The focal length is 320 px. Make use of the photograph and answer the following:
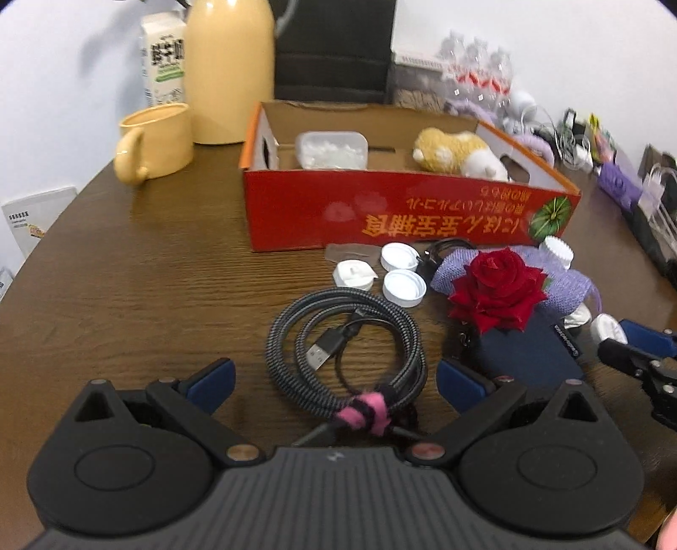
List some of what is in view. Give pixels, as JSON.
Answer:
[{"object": "coiled cable", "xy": [345, 335]}]

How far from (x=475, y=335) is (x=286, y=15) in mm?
451

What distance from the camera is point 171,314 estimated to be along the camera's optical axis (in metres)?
0.193

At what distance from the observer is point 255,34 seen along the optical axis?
318 mm

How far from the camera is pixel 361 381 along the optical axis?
0.564 feet

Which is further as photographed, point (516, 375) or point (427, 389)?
point (427, 389)

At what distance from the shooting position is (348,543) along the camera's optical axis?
0.119ft

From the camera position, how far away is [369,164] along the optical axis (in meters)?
0.379

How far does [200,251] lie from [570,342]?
283mm

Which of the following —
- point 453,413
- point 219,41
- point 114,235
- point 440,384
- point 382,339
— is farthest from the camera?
point 219,41

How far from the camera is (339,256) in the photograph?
0.782 ft

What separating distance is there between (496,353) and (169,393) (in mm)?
158

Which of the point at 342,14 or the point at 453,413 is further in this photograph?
the point at 342,14

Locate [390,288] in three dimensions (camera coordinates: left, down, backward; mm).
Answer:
(-37, 4, -212)

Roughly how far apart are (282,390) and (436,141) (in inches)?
13.26

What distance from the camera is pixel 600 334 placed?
163 mm

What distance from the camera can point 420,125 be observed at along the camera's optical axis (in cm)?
39.9

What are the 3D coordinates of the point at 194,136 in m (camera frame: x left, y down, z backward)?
(0.211, -0.218, -0.400)
